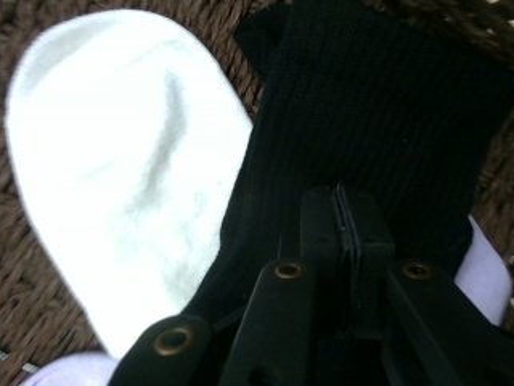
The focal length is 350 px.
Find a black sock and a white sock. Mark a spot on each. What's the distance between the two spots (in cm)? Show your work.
Black sock: at (376, 113), depth ≈ 9.1 cm
White sock: at (119, 161), depth ≈ 11.4 cm
Offset in the image plane ≈ 8.0 cm
Depth offset = 11.4 - 9.1 = 2.3 cm
Total distance = √(offset in the image plane² + depth offset²) = √(8.0² + 2.3²) = 8.3 cm
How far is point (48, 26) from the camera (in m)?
0.110
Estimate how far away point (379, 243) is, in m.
0.075
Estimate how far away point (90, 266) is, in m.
0.118
